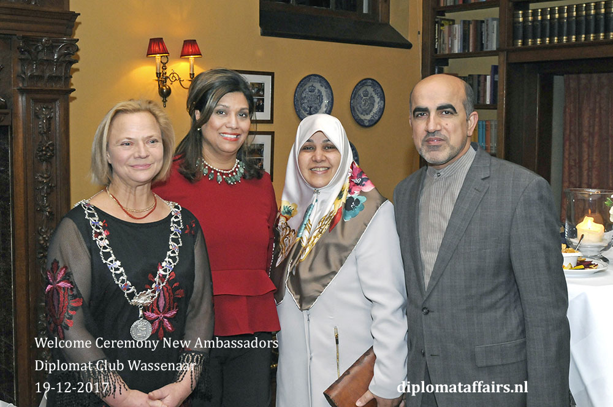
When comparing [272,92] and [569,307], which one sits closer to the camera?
[569,307]

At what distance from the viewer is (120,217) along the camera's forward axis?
193cm

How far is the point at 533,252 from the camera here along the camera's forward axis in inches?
69.0

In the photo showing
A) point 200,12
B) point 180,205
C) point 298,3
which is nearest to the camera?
point 180,205

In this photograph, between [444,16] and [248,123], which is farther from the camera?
[444,16]

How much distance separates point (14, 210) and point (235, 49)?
2186 millimetres

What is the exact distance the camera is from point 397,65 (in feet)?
20.0

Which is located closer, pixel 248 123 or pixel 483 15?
pixel 248 123

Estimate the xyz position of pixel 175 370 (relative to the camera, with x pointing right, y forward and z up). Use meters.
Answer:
(-0.42, 2.02, -0.53)

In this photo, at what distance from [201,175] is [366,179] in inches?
23.6

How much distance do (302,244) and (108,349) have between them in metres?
0.71

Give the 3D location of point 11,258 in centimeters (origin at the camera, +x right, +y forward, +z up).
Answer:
(-162, 349, -31)

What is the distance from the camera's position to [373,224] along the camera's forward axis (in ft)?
6.73

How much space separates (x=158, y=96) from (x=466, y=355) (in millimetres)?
3321

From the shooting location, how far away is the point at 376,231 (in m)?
2.04

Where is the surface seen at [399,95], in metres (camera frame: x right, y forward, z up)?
(0.91, 6.14, 1.04)

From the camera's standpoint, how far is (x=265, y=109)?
5.10 meters

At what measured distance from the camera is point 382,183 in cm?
604

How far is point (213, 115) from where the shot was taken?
226 centimetres

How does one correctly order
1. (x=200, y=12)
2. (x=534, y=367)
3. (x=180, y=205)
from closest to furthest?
(x=534, y=367) < (x=180, y=205) < (x=200, y=12)

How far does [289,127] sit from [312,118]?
10.3 ft

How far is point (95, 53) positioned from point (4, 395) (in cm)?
220

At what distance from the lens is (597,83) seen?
18.0 ft
